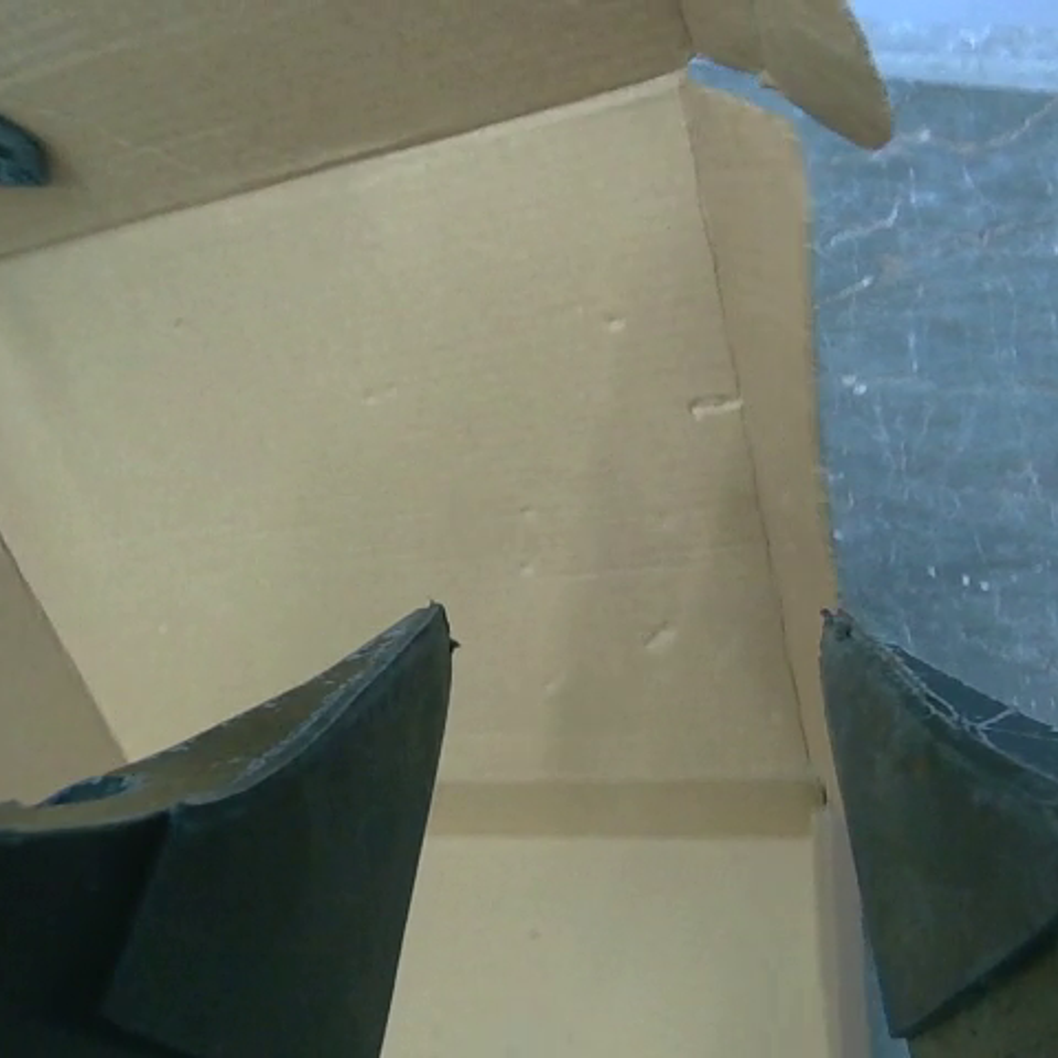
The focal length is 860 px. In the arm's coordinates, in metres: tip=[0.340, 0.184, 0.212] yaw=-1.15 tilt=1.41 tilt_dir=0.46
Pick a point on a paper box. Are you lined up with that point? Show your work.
Paper box: at (382, 397)
Where the gripper would land if lowered straight down: (748, 840)
Offset right in the image ≈ -0.069 m
Offset up in the image ≈ 0.077 m
Image right, in the arm's axes = (cos(yaw), sin(yaw)) = (cos(-1.15), sin(-1.15)) = (0.408, -0.913)
Image up, in the arm's axes = (-sin(yaw), cos(yaw)) = (0.913, 0.408)
Move = offset right × image right + offset up × image up = -0.069 × (0.408, -0.913) + 0.077 × (0.913, 0.408) = (0.042, 0.094) m
Goal = tip + move = (0.340, 0.184) + (0.042, 0.094) = (0.382, 0.278) m
Length of the move = √(0.042² + 0.094²) = 0.103 m
Lined up (within 0.02 m)? 0.103 ≥ 0.02, so no
